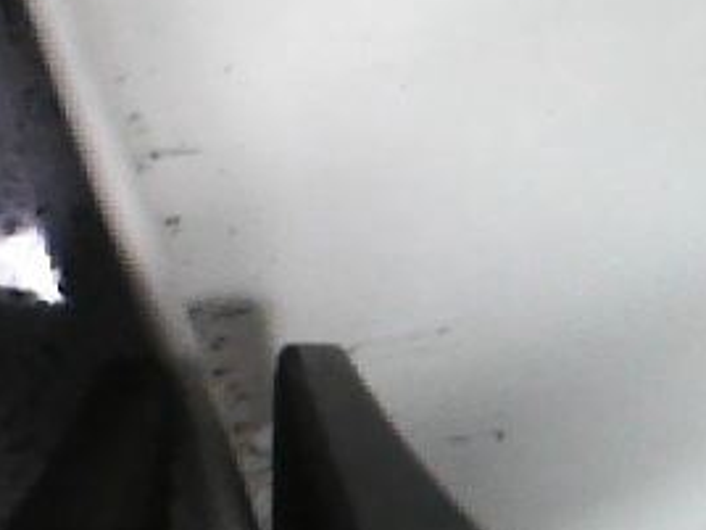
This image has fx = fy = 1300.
Identify the one closer to the camera: the spot at x=683, y=468 or the spot at x=143, y=172. the spot at x=143, y=172
Identify the one closer to the camera: the spot at x=270, y=51 or the spot at x=612, y=367. the spot at x=270, y=51
Report the depth value at the spot at x=420, y=259. In cm, please. ~14.1 centimeters
